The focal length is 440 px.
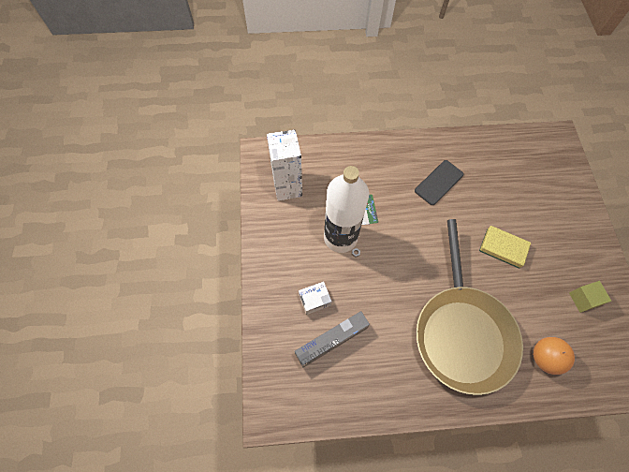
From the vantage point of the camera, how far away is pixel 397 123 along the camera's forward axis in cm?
215.8

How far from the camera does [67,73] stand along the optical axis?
2.263m

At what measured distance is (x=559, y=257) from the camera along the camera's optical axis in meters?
1.105

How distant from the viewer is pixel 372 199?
116.5cm

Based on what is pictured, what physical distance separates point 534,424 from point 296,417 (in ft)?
3.703

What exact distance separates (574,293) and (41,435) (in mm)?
1798

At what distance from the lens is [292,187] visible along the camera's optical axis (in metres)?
1.114

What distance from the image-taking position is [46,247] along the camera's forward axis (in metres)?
1.878

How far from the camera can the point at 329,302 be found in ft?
3.326

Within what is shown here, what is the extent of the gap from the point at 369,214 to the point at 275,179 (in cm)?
26.7

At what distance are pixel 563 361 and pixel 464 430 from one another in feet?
2.652

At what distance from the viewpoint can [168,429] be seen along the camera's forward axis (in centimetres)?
159.8

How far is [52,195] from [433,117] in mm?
1833

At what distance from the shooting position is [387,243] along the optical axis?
1116 mm

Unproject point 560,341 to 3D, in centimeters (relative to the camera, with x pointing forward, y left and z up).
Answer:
(95.2, -54.2, -23.2)

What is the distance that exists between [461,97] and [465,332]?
1578 mm

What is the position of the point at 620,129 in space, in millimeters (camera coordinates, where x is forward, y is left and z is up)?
(2156, -1529, 531)

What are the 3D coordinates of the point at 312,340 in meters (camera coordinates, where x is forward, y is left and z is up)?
(0.971, 0.004, -0.233)
